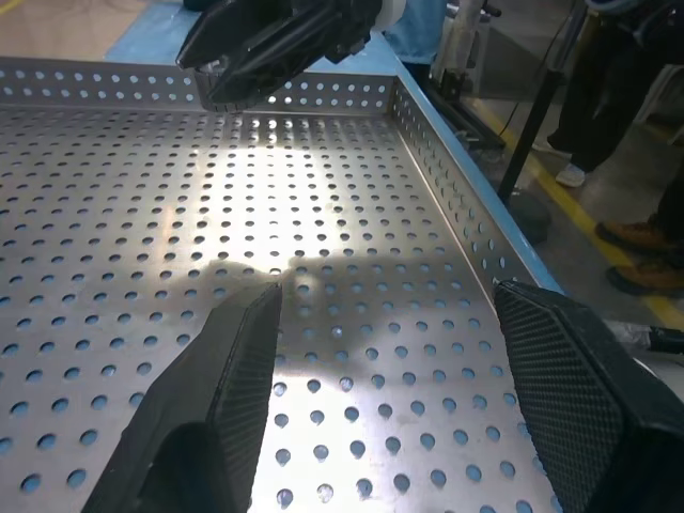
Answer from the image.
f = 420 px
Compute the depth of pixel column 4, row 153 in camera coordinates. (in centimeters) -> 30.2 cm
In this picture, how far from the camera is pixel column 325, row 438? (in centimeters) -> 17.1 cm
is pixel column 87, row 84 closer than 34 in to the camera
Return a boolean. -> True
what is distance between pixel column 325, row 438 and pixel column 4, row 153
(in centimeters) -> 31.1 cm
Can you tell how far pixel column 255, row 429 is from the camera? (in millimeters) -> 78 mm
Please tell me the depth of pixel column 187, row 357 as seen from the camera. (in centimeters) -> 7.1 cm
